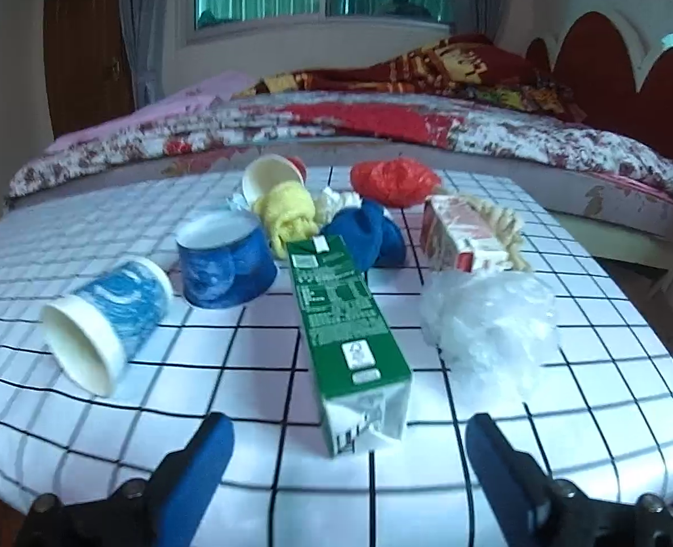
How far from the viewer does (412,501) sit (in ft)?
0.419

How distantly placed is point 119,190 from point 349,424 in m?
0.634

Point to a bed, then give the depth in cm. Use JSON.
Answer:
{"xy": [412, 125], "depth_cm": 59.1}

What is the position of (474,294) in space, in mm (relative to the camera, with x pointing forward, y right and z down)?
(171, 72, 10)

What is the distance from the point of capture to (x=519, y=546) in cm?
5.5

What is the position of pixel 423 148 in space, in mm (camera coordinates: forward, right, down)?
(588, 154, -230)

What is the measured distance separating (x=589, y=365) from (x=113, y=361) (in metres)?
0.304

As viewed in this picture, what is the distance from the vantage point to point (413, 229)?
355mm

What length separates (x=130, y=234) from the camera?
0.385 m

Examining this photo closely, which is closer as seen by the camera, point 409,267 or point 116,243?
point 409,267

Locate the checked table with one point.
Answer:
(470, 483)

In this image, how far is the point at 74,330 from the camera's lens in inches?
7.10

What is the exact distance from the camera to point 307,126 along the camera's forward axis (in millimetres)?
596

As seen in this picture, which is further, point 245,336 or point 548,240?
point 548,240

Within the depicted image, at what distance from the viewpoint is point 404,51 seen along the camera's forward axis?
168.4 cm

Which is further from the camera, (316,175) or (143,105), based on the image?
(143,105)

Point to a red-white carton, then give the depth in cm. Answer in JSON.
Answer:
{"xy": [462, 236], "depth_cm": 23.2}

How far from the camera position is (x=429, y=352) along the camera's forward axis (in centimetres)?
20.8

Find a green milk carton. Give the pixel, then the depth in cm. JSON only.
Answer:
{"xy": [343, 329], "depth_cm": 15.0}

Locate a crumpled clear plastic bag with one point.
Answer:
(487,321)

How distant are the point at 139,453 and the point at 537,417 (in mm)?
224

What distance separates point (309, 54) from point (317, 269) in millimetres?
1998
